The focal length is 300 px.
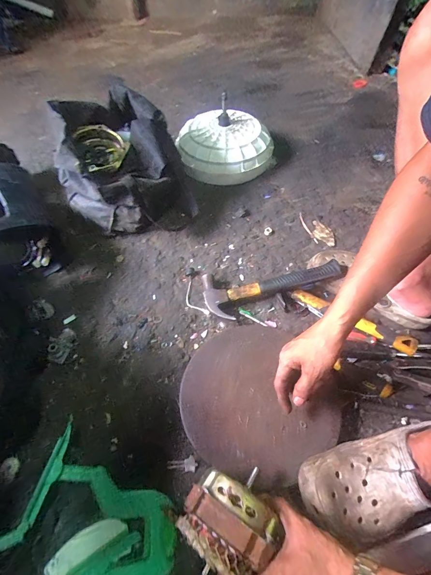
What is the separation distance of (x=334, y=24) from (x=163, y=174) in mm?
1467

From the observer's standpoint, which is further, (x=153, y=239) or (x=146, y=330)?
(x=153, y=239)

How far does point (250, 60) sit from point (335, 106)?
660 millimetres

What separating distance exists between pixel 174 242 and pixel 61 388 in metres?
0.400

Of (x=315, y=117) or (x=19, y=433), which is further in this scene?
(x=315, y=117)

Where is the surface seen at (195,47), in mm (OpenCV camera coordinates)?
(-113, -1355, 1674)

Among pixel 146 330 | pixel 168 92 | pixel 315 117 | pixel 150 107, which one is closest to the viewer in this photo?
pixel 146 330

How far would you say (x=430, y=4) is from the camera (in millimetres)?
384

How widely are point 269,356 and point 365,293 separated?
21.2 centimetres

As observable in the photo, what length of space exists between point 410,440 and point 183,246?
1.869ft

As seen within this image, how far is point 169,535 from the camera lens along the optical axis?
380mm

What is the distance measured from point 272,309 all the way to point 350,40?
1433 mm

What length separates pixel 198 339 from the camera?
595mm

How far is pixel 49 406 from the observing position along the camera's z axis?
499 mm

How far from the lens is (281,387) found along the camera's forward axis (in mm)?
432

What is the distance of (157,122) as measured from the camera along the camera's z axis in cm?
69.3

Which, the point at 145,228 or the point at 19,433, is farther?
the point at 145,228

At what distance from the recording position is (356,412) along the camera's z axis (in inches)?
19.59

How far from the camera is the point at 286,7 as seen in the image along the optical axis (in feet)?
5.965

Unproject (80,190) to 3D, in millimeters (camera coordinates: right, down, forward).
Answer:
(-307, -221, 677)

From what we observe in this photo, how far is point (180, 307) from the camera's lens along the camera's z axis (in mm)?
633

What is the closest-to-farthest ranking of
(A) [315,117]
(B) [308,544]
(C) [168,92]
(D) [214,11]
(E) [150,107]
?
(B) [308,544] < (E) [150,107] < (A) [315,117] < (C) [168,92] < (D) [214,11]

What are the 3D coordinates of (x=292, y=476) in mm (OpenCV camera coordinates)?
(109, 268, 421)
